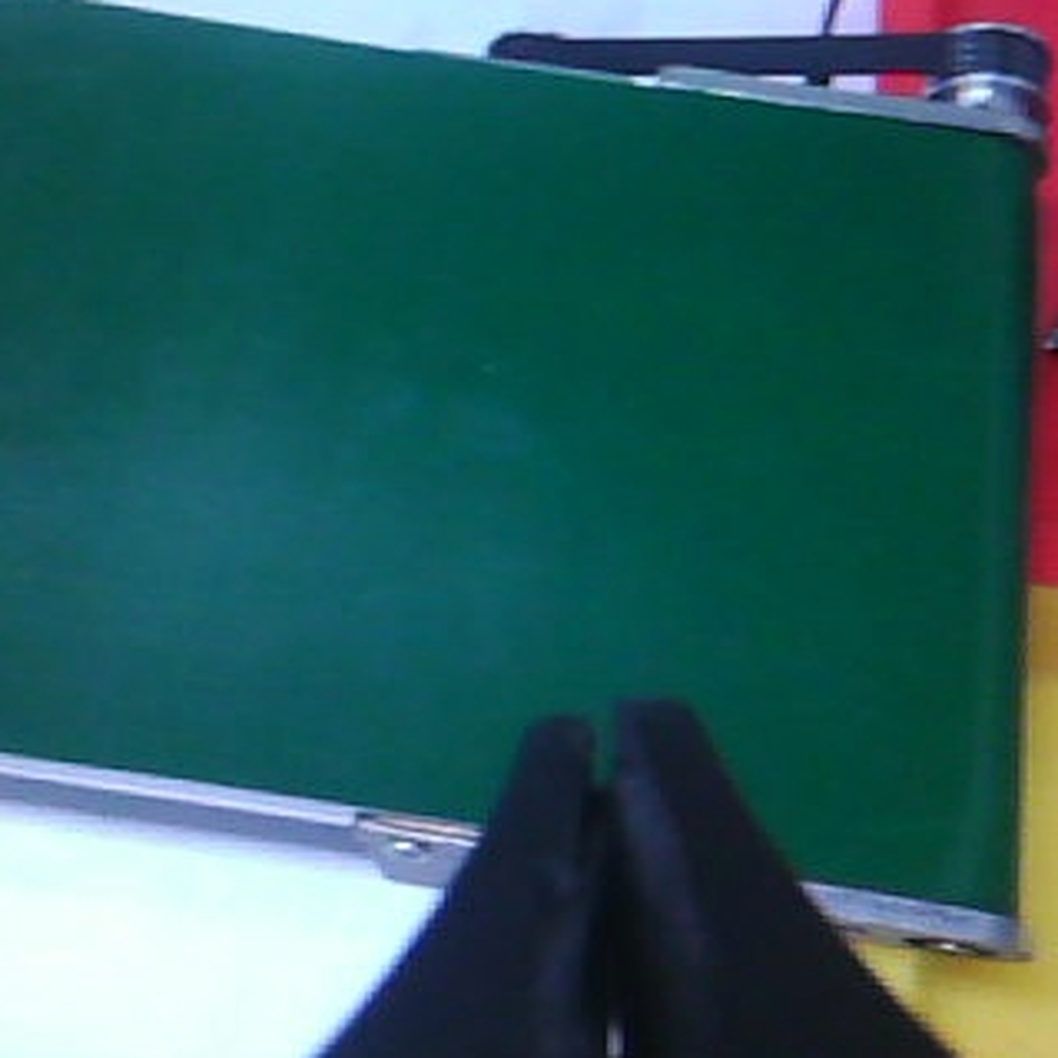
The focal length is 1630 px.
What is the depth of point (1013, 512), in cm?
29.5
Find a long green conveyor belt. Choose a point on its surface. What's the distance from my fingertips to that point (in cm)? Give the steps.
Where the fingertips would meet: pixel (638, 844), depth ≈ 11.7 cm
Long green conveyor belt: pixel (58, 383), depth ≈ 29.4 cm
Ahead = object depth - fingertip depth = 29.4 - 11.7 = 17.7 cm
Right of the fingertips ≈ -10.0 cm
Down from the fingertips ≈ -3.4 cm
Total distance = sqrt(ahead^2 + right^2 + down^2) = sqrt(17.7^2 + (-10.0)^2 + (-3.4)^2) = 20.6 cm
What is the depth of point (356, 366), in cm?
29.8
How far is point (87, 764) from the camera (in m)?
0.271
